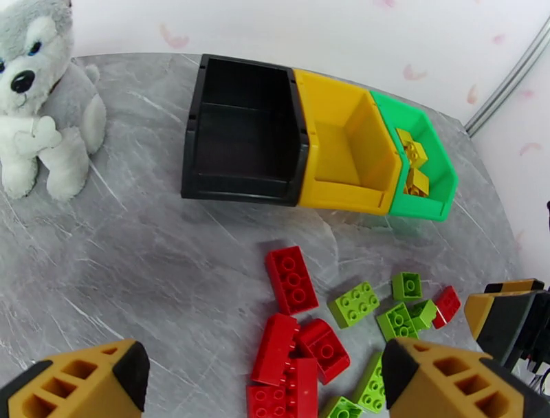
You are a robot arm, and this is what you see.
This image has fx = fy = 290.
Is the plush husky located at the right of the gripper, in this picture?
no
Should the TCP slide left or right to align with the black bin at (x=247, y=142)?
left
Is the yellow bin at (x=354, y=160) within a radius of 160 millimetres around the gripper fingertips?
no
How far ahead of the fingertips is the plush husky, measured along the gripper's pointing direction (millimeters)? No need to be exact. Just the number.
153
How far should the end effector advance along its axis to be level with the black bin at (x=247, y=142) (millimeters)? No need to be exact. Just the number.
303
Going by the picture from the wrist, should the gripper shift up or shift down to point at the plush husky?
up
